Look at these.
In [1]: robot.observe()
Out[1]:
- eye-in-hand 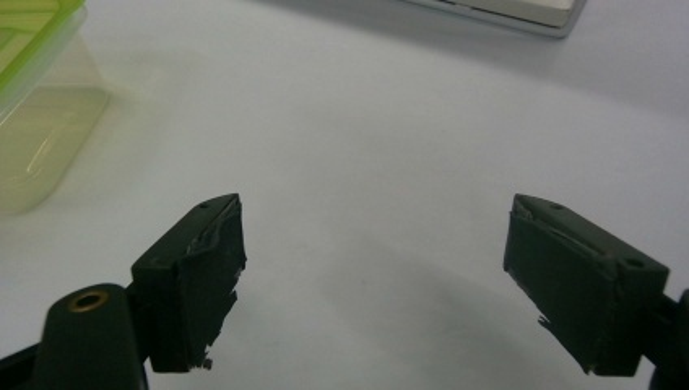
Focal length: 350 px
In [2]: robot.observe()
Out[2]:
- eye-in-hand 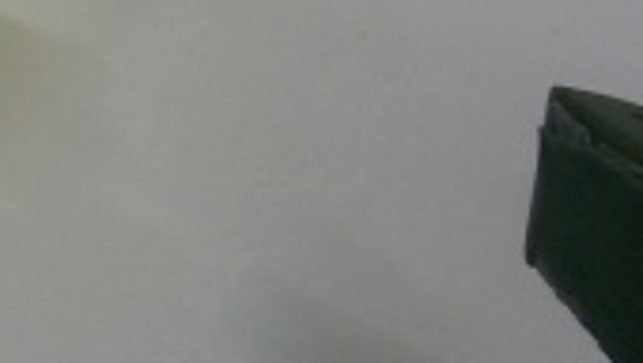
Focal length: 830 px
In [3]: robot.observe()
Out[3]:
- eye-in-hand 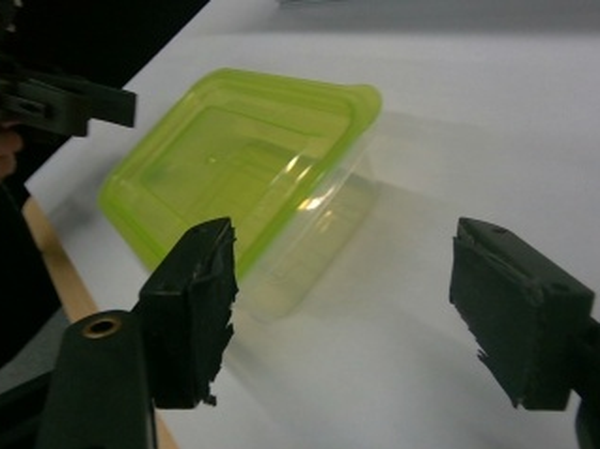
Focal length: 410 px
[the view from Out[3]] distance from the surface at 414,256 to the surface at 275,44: 10.1 inches
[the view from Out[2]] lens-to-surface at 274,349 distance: 6.0 inches
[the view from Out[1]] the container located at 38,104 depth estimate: 7.9 inches
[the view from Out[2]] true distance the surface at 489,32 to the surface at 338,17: 1.3 inches
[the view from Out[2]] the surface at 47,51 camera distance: 7.3 inches
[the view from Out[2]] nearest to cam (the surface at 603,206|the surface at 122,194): the surface at 603,206
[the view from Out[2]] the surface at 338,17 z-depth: 7.5 inches
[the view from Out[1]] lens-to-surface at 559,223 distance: 2.9 inches
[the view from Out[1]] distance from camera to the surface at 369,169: 6.3 inches
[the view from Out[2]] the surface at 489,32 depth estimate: 7.4 inches
